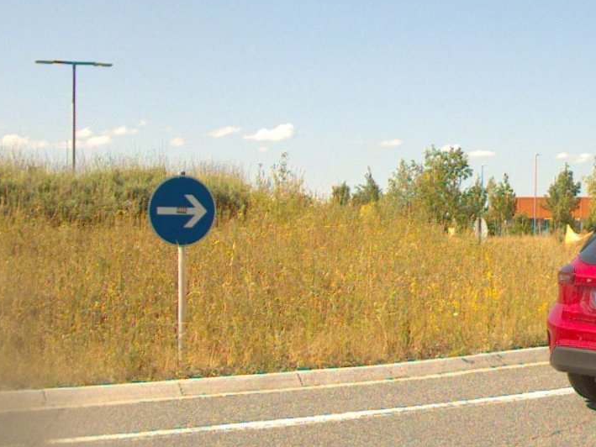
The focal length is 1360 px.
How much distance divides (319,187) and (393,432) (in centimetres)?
1454

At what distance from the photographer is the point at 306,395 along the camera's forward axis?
1038 centimetres

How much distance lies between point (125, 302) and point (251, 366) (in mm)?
2450

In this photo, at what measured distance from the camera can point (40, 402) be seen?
10125 mm

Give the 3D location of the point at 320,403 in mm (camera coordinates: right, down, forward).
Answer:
(172, 1242, 9930)

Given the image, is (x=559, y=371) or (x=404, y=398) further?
(x=404, y=398)

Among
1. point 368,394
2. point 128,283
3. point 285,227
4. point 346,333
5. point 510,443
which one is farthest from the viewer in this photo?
point 285,227

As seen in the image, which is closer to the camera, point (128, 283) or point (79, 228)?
point (128, 283)

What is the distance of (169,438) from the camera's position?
8681mm

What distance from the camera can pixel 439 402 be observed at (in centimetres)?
995

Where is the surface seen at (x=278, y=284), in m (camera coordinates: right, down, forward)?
(-0.20, 0.62, 14.77)

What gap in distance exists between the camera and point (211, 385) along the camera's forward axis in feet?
35.0

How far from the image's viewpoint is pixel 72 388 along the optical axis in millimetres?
10307

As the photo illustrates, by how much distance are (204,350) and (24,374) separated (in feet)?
4.97

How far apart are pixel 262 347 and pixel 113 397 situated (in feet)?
6.08

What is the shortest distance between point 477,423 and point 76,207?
10054 mm

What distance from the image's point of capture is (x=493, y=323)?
1357 centimetres

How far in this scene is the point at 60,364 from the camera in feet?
36.5

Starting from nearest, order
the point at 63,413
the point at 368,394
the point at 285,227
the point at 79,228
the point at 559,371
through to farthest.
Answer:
the point at 559,371 → the point at 63,413 → the point at 368,394 → the point at 79,228 → the point at 285,227

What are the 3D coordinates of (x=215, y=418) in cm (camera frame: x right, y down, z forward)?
(-55, 126, 948)

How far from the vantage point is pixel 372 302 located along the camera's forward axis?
14.4 metres

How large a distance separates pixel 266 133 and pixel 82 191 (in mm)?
6841
